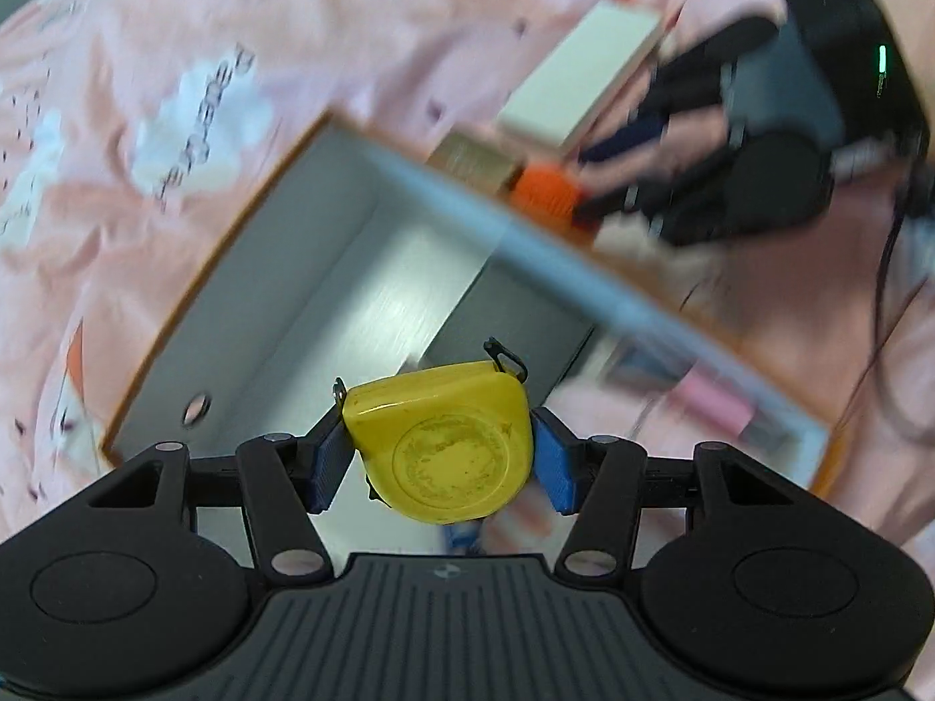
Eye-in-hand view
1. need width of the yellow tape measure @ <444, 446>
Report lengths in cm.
4.5
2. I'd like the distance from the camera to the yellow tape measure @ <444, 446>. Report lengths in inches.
4.9
